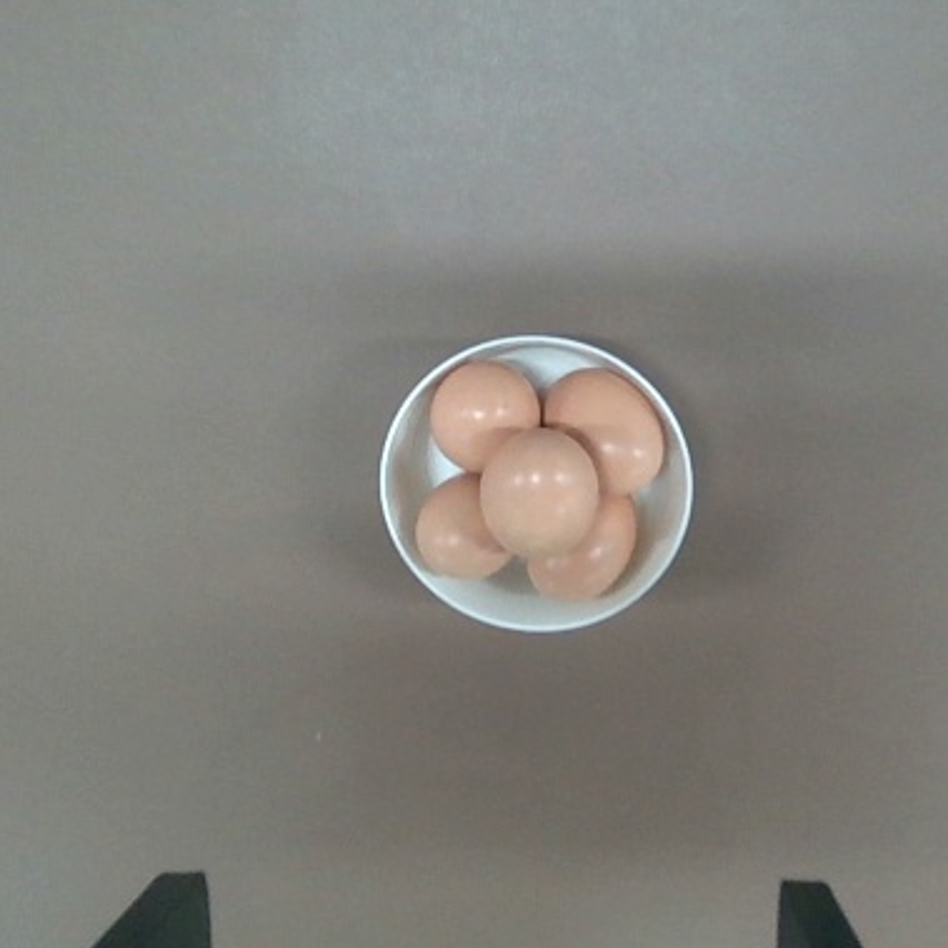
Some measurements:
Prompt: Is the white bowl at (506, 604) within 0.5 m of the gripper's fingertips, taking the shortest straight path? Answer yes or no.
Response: yes

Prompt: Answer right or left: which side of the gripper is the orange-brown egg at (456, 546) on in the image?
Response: left

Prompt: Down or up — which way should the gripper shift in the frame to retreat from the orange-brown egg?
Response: down

